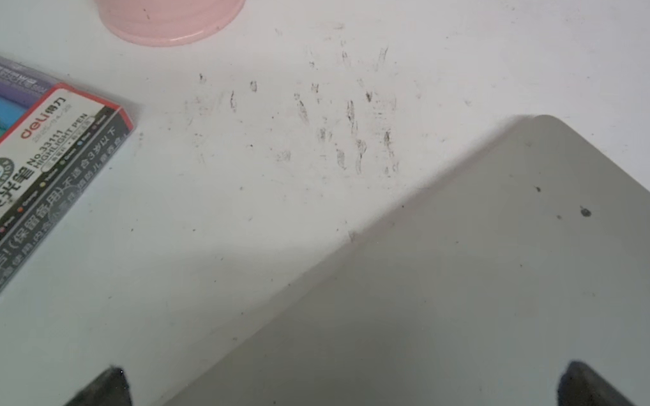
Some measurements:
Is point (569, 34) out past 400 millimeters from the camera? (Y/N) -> N
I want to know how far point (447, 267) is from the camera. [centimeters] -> 18.1 centimeters
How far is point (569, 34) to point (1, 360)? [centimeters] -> 32.5 centimeters
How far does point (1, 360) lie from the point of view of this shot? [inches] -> 7.0 inches
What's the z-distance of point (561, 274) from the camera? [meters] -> 0.178 meters
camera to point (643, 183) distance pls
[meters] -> 0.202 meters
